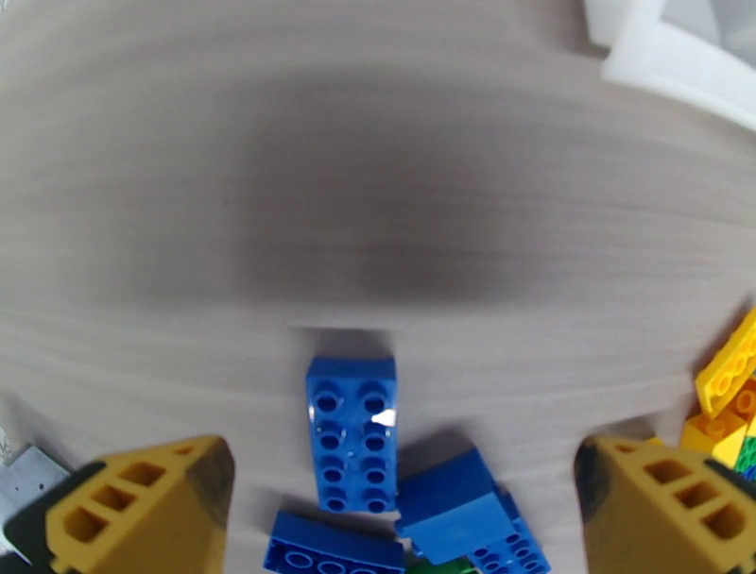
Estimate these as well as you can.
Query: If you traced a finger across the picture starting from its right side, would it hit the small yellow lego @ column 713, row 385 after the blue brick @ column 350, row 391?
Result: no
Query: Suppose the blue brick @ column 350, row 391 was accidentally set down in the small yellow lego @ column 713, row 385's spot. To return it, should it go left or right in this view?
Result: left
